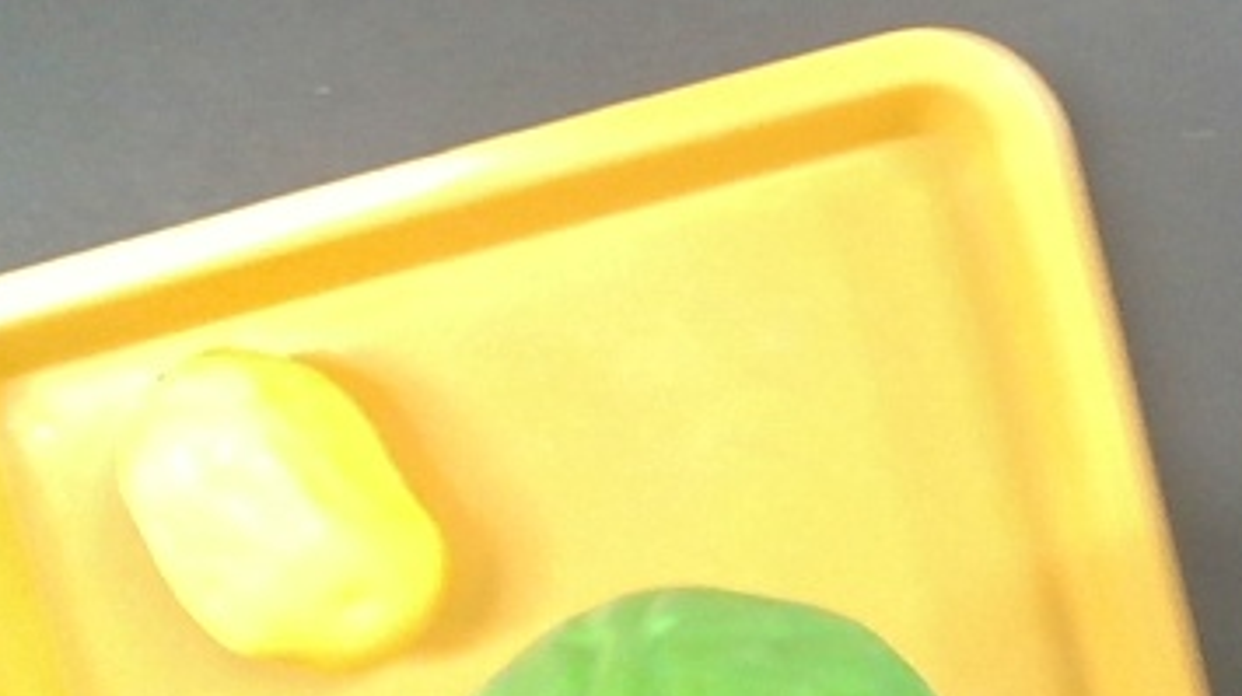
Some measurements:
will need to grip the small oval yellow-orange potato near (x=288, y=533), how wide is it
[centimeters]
Approximately 5.9 centimeters
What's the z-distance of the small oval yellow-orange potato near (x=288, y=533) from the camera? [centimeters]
Approximately 32.2 centimeters
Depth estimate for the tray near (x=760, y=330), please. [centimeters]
Approximately 36.8 centimeters
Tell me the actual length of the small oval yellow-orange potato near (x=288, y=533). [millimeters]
Approximately 85 millimeters
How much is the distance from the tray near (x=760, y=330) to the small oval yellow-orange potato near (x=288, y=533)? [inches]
Approximately 5.2 inches
